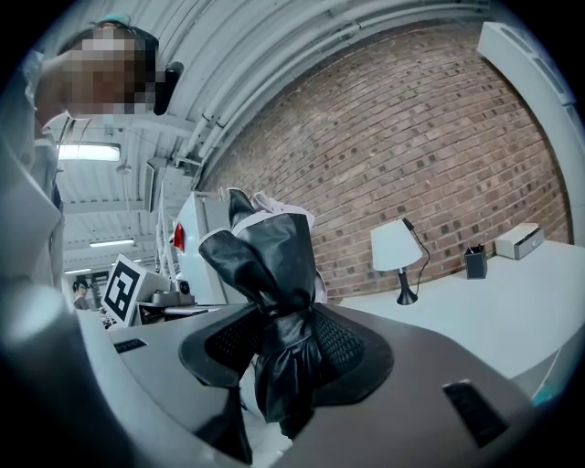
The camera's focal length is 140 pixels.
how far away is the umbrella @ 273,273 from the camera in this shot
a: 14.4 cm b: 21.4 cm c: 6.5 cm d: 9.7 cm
d

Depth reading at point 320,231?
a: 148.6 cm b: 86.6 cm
b

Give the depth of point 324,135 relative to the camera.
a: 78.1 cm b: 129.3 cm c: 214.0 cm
a

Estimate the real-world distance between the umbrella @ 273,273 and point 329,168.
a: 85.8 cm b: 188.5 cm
a

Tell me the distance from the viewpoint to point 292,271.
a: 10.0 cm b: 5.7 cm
a

